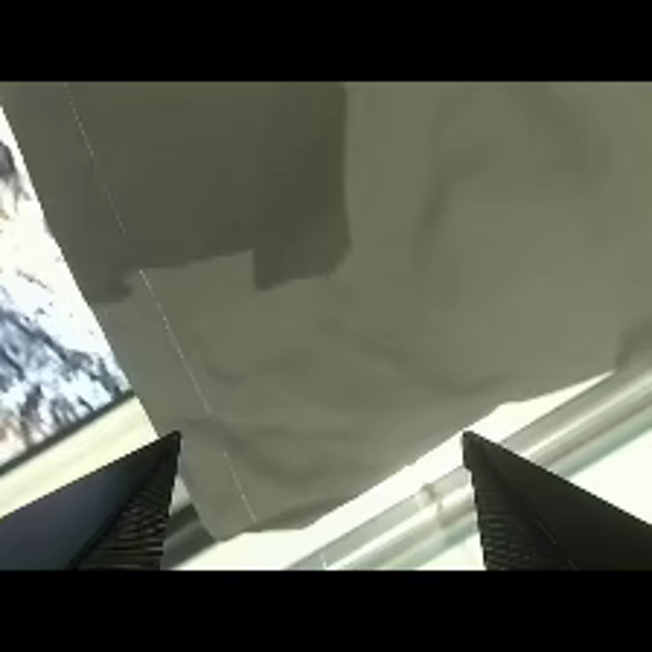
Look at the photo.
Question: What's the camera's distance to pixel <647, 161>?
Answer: 23.1 cm

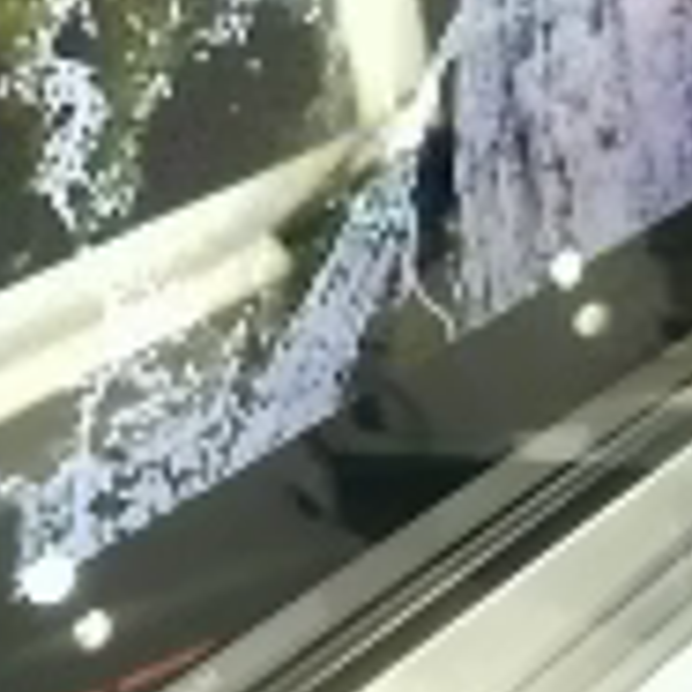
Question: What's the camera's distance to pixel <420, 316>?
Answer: 39.4 cm

